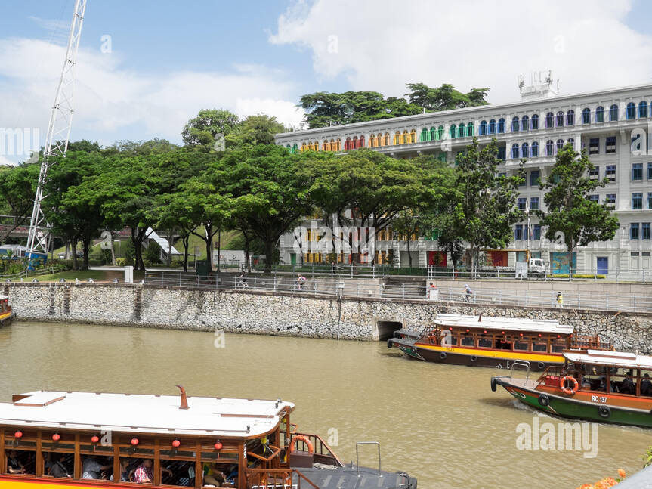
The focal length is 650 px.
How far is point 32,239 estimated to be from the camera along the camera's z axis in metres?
62.0

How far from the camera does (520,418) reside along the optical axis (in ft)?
68.3

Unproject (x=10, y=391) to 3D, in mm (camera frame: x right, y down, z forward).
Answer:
(-11852, 5551, 24184)

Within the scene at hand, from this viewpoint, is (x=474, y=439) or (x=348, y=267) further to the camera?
(x=348, y=267)

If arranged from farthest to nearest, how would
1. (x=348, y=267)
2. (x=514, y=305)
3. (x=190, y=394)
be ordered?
(x=348, y=267), (x=514, y=305), (x=190, y=394)

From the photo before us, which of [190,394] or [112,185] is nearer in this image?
[190,394]

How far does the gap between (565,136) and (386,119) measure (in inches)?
663

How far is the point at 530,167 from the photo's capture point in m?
54.1

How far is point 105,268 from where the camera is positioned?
59376 millimetres

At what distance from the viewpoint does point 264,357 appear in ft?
104

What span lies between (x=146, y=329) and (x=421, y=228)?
22040mm

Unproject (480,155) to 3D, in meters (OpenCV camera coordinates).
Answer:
(10.40, -5.98, 43.70)

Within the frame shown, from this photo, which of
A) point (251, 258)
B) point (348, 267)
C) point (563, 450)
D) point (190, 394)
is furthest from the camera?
point (251, 258)

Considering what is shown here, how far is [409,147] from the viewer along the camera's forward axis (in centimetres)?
6015

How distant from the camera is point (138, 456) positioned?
499 inches

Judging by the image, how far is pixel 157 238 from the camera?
75128mm

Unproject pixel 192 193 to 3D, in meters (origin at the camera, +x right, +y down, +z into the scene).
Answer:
(-9.24, -3.48, 44.97)

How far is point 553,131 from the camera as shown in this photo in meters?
52.9

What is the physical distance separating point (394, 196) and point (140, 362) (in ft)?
67.6

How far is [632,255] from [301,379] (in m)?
33.6

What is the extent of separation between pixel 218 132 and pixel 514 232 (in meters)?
39.9

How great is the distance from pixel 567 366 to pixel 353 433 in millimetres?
7902

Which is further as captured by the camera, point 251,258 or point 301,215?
point 251,258
